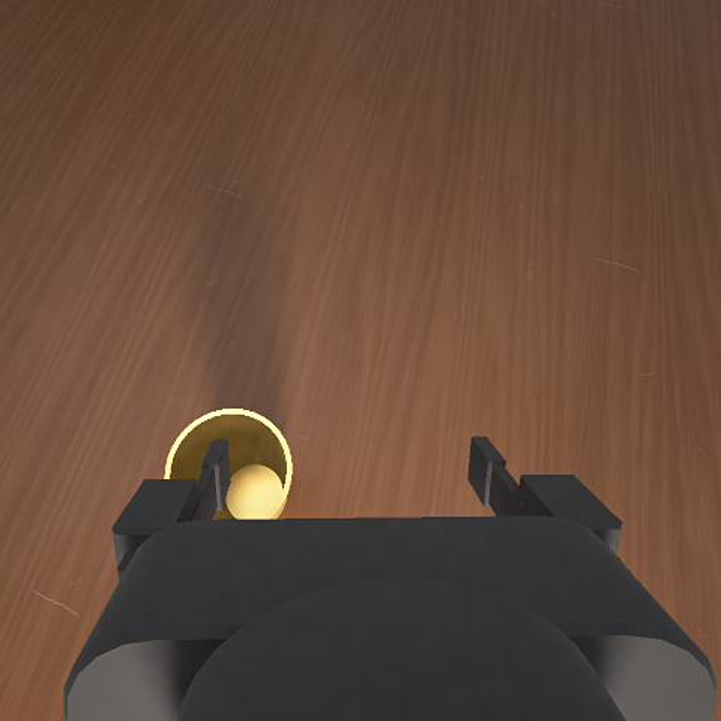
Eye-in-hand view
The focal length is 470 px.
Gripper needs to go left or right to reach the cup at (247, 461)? Left
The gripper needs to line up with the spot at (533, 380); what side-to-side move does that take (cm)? 17.7 cm to the right
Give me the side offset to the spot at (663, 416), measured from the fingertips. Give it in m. 0.278 m to the right
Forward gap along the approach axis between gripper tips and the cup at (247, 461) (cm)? 19.3 cm
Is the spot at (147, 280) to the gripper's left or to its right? Left
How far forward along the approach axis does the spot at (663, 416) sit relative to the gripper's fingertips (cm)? 22.5 cm
